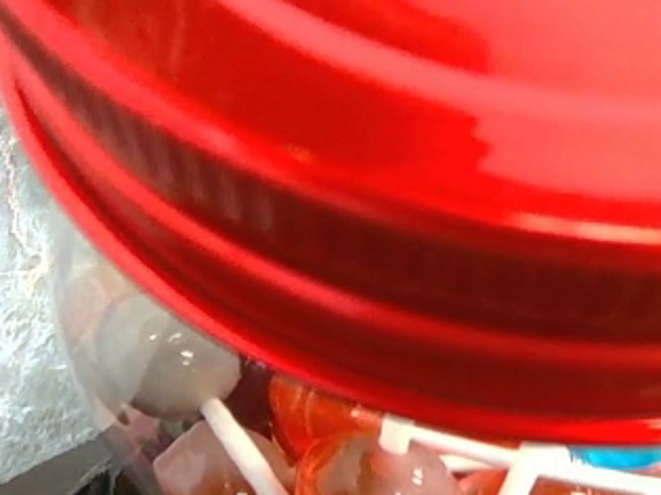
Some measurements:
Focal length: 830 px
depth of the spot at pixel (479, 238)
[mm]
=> 48
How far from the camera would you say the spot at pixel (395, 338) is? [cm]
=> 5.5
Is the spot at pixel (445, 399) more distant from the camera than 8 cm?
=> no
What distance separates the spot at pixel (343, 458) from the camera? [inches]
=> 3.1
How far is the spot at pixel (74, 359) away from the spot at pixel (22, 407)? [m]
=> 0.013
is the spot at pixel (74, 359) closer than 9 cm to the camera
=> no
